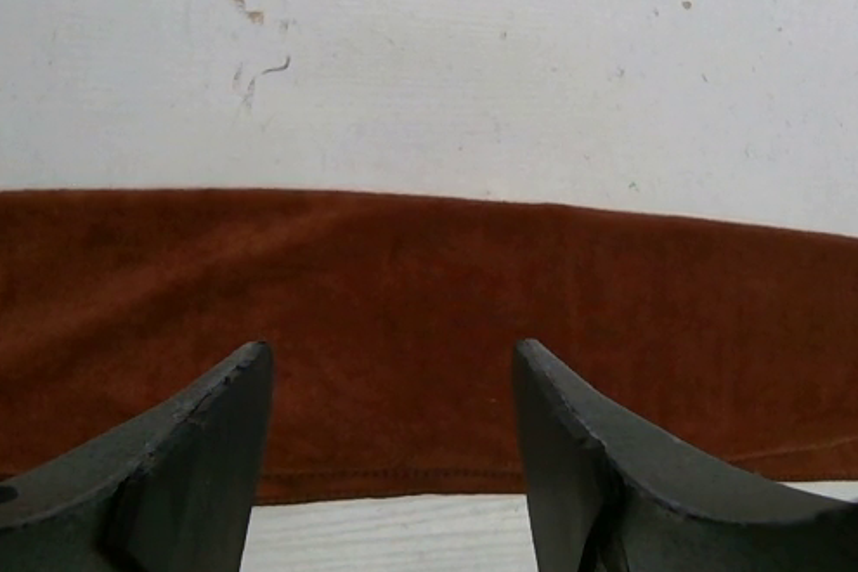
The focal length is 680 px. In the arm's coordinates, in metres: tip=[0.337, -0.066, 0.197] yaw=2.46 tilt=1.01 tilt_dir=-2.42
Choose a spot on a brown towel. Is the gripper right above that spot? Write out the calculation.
Brown towel: at (803, 354)
Spot straight below the gripper: (308, 344)
Gap right in the picture ≈ 0.294 m
Gap up in the picture ≈ -0.006 m
Picture right, in the arm's axes = (cos(yaw), sin(yaw)) = (cos(2.46), sin(2.46)) = (-0.777, 0.630)
Picture up, in the arm's axes = (-sin(yaw), cos(yaw)) = (-0.630, -0.777)
Move = gap right * picture right + gap up * picture up = 0.294 * (-0.777, 0.630) + (-0.006) * (-0.630, -0.777) = (-0.225, 0.190) m
New position = tip + move = (0.337, -0.066) + (-0.225, 0.190) = (0.112, 0.124) m
Distance to move = sqrt((-0.225)^2 + 0.190^2) = 0.294 m
Lined up (within 0.02 m)? 0.294 >= 0.02, so no
